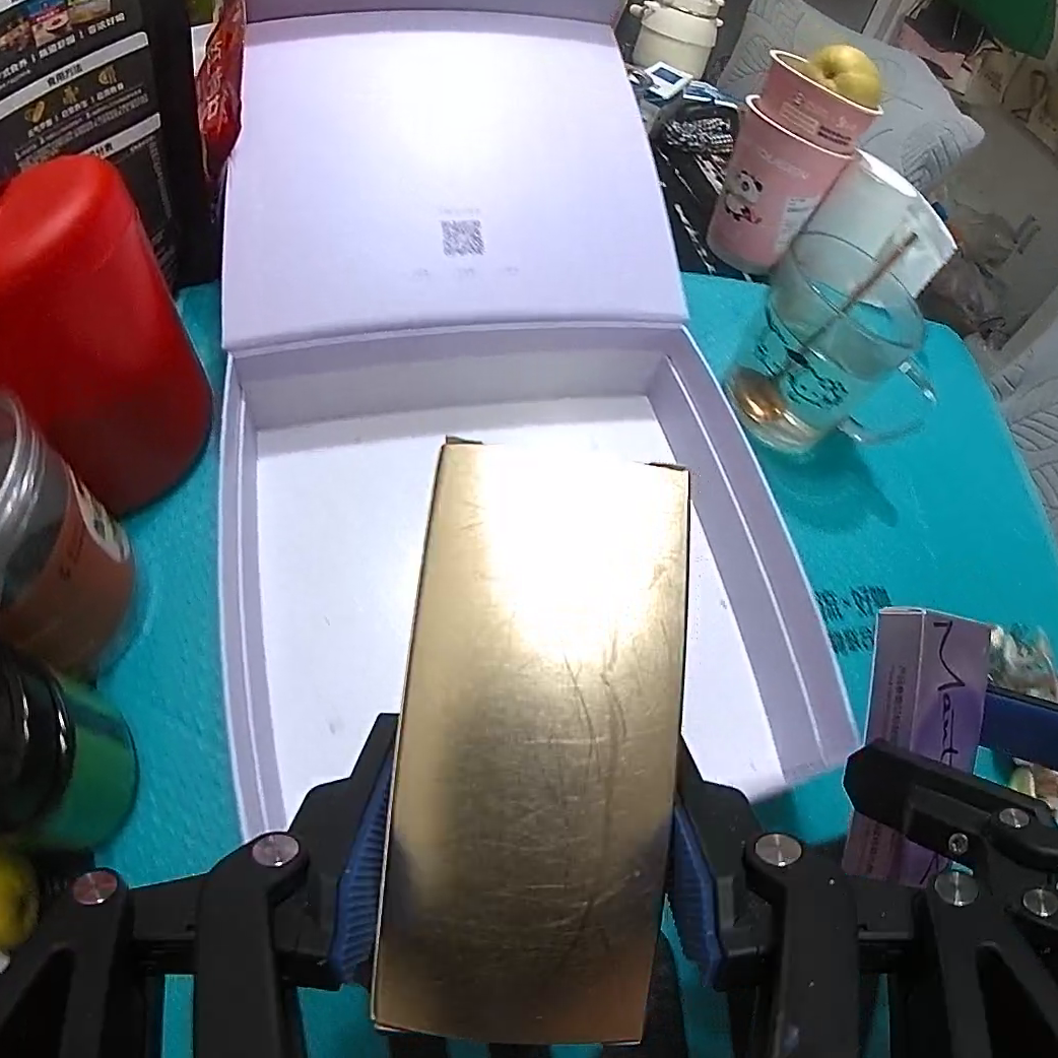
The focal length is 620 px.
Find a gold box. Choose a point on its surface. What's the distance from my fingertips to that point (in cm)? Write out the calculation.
Where the fingertips would meet: at (517, 731), depth ~ 13.1 cm
Gold box: at (530, 819), depth ~ 9.0 cm
Forward = object depth - fingertip depth = 9.0 - 13.1 = -4.1 cm
Right of the fingertips ~ 0.2 cm
Down from the fingertips ~ 0.3 cm
Straight-line distance = sqrt(forward**2 + right**2 + down**2) = sqrt((-4.1)**2 + 0.2**2 + 0.3**2) = 4.1 cm
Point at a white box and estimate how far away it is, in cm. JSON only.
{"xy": [372, 338], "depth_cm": 25.3}
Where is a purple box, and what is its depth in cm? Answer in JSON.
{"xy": [930, 663], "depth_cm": 12.6}
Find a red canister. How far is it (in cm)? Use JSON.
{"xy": [51, 296], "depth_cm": 15.3}
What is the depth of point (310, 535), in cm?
26.6
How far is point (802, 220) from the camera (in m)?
0.37
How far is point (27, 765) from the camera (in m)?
0.14
